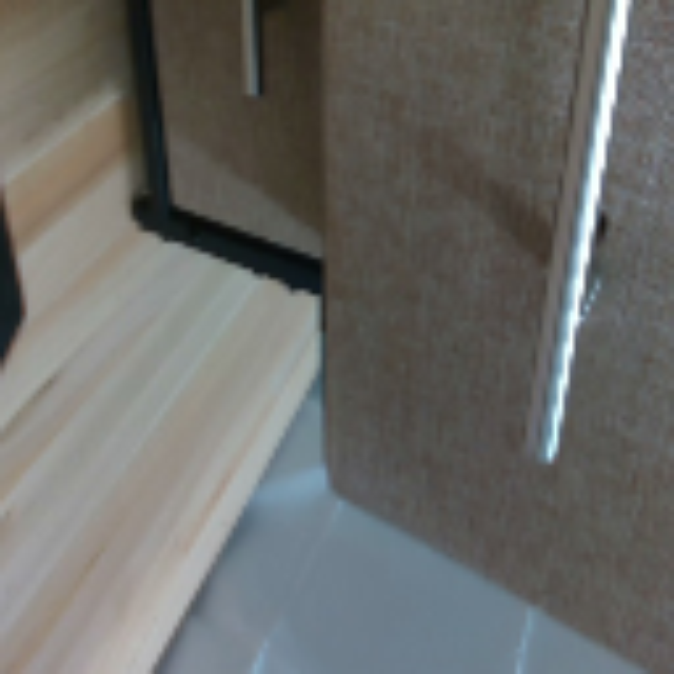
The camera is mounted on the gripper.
[request] Please tell me the depth of the handle stub at column 255, row 44 as seen from the camera. Give it in millimetres. Number only.
[reply] 388
[request] Tell me how far into the scene the point at column 371, row 34 sits, measured from the camera. Give it in millimetres. Number only.
[reply] 218
[request] What distance separates the point at column 487, row 418 from the camera, in millimetres? Number only.
[reply] 250
[request] camera to the point at column 508, row 92 distance pls
Give it in millimetres. Number only.
[reply] 202
